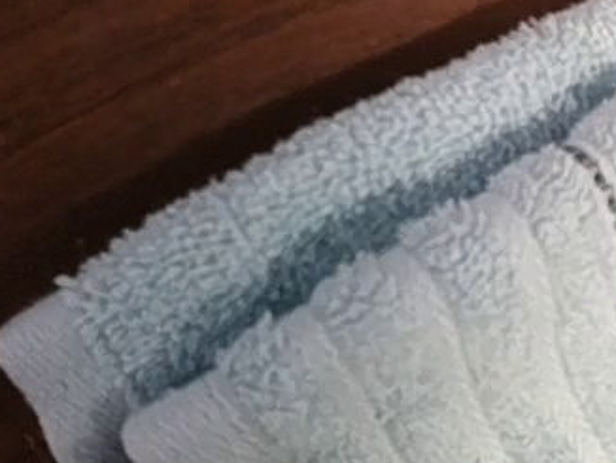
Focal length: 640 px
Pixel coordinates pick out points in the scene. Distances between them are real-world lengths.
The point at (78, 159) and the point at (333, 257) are 4.0 cm apart.
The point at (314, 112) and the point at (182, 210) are 2.4 cm apart.
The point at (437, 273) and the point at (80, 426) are 5.6 cm apart.
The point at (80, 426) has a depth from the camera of 8.5 cm.
